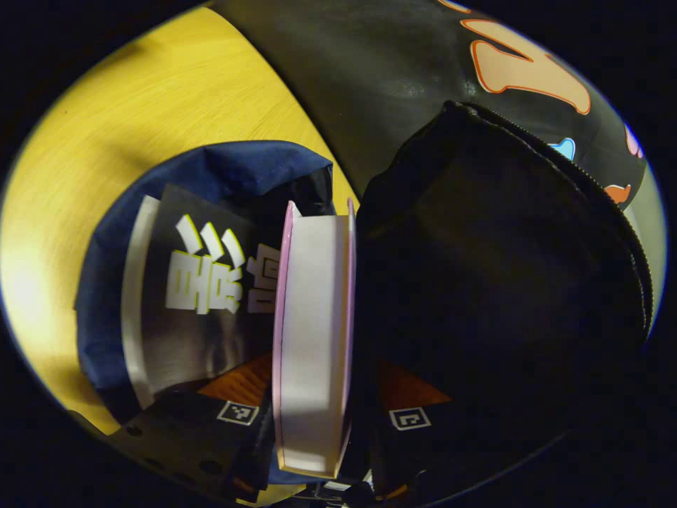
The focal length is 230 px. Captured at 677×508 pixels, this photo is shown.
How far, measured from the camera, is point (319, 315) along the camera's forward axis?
8.8 centimetres

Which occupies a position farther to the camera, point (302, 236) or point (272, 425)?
point (302, 236)

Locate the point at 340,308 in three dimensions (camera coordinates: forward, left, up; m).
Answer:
(0.088, -0.001, -0.025)

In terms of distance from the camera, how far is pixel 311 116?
37.1 centimetres

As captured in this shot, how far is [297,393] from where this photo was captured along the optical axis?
74 millimetres

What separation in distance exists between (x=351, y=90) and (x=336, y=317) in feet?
1.363

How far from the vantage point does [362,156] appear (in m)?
0.451

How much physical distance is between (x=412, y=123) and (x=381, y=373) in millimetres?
430

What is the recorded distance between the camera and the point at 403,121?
33.7 cm

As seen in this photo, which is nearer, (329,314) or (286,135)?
(329,314)

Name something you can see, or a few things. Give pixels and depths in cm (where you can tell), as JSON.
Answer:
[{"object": "yellow wooden table", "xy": [112, 127]}, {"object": "pink-covered book", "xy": [311, 331], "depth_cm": 8.5}, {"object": "blue schoolbag", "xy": [211, 166]}]

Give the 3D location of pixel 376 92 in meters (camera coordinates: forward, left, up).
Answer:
(0.293, -0.069, 0.321)

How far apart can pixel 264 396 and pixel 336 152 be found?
1.665ft

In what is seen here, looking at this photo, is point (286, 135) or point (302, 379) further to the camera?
point (286, 135)

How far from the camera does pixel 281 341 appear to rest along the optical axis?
0.084m

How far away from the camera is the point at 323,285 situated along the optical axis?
0.303ft

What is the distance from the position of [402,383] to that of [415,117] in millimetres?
435

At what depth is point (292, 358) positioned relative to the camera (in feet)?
0.265
